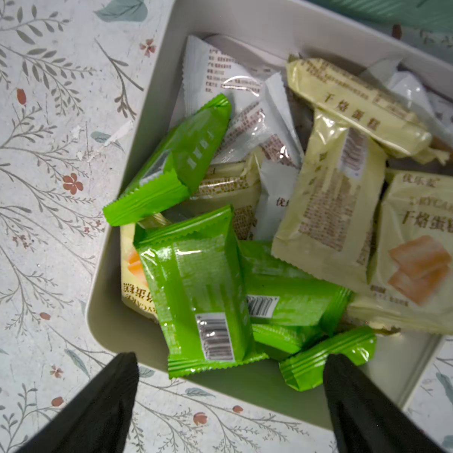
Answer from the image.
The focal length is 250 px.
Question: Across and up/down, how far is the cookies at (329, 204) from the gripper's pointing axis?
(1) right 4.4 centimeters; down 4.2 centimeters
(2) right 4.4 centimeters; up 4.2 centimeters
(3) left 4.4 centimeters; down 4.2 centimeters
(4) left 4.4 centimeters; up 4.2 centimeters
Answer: (2)

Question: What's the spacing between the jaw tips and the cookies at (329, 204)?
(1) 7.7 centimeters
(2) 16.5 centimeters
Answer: (1)

